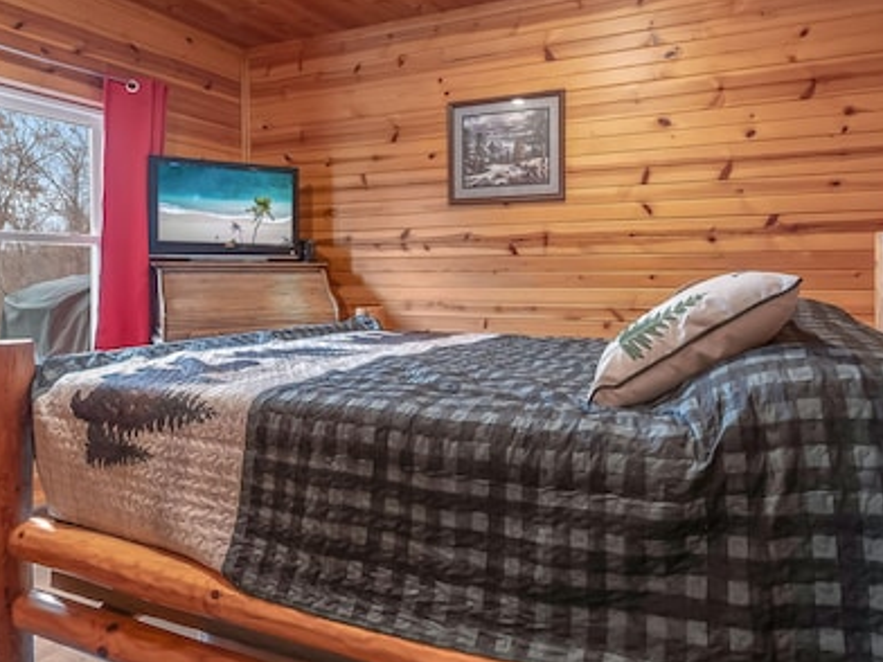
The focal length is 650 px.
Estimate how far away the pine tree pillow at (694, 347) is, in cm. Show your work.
Edge pixels: (588, 389), (801, 279)
Real size ~ 42.6 cm
Size in the image = sqrt((801 - 588)**2 + (389 - 279)**2) = 240 px
Distance from the camera = focal length * real size / size in the image = 650 * 42.6 / 240 = 115.4 cm
